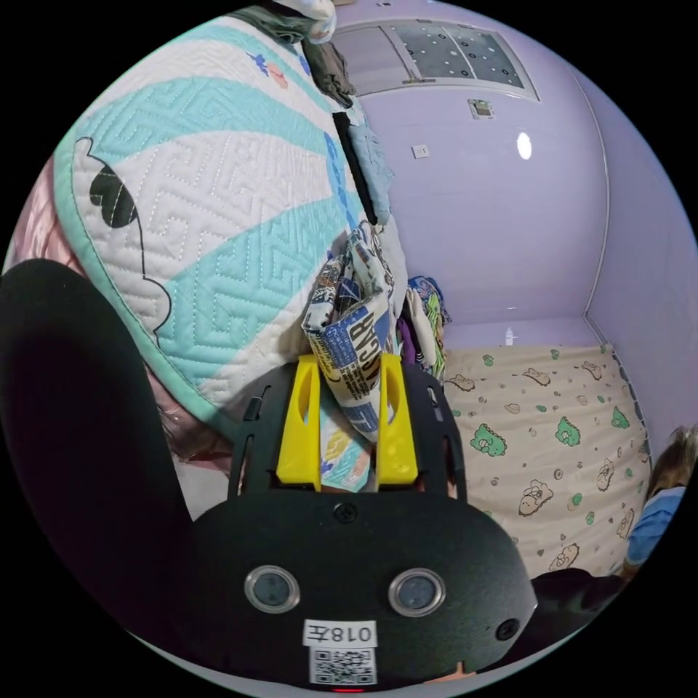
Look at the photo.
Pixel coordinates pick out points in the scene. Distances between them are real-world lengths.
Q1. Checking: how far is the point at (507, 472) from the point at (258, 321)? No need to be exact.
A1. 167 centimetres

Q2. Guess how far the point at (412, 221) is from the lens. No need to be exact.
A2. 152 centimetres

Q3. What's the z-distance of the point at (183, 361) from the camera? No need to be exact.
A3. 11 centimetres

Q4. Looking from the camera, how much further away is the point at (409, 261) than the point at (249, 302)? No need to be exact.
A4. 166 centimetres

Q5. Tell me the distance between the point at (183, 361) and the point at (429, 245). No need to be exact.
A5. 203 centimetres

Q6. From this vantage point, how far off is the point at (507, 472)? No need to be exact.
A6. 103 centimetres

